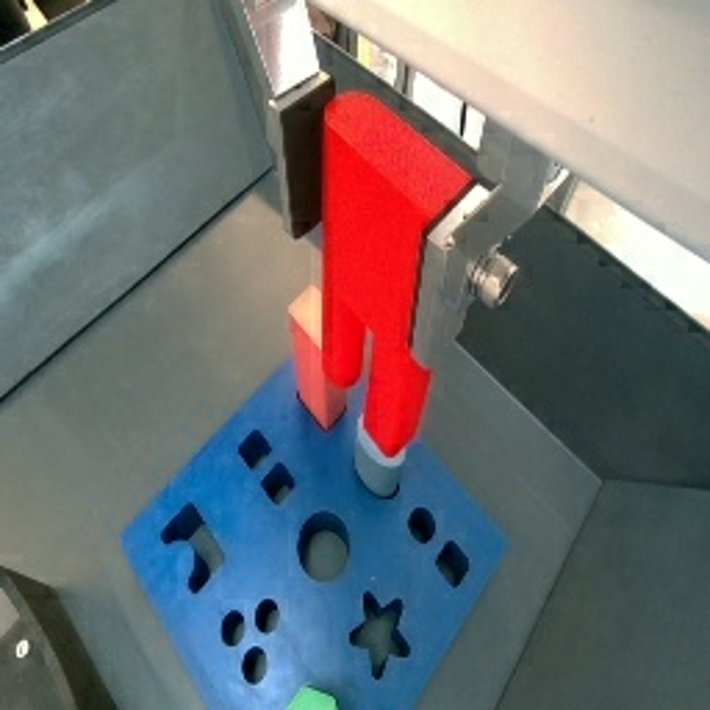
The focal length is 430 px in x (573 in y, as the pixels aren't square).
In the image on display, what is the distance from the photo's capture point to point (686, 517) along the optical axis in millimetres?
354

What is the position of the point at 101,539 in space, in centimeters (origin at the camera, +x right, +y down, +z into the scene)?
(-22.8, 12.8, 39.7)

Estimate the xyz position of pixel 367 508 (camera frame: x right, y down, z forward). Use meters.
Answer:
(0.017, 0.098, 0.365)

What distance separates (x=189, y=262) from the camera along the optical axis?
52.7 centimetres

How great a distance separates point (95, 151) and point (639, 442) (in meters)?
0.597

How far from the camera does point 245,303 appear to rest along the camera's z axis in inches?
19.87

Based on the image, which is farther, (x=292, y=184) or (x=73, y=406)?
(x=73, y=406)

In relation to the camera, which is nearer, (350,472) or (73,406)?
(350,472)

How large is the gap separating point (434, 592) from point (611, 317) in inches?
8.79

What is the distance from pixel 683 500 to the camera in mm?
363

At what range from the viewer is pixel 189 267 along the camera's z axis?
52.4 centimetres

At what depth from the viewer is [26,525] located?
400 mm

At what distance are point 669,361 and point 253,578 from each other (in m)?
0.352

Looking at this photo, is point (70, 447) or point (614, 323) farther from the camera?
point (70, 447)

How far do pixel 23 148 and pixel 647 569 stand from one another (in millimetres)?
657

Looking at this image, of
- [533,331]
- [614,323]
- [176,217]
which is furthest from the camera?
[176,217]

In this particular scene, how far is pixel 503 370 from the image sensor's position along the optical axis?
1.505ft

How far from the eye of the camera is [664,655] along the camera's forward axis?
0.304 meters

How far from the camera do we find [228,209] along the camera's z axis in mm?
562

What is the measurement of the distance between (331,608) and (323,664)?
0.096 feet

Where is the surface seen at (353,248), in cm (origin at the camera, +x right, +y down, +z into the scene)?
(0.2, -2.7, 14.8)

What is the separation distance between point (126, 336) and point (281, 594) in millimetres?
291

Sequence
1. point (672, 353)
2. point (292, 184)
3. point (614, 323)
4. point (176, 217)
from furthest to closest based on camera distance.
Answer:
point (176, 217)
point (614, 323)
point (672, 353)
point (292, 184)
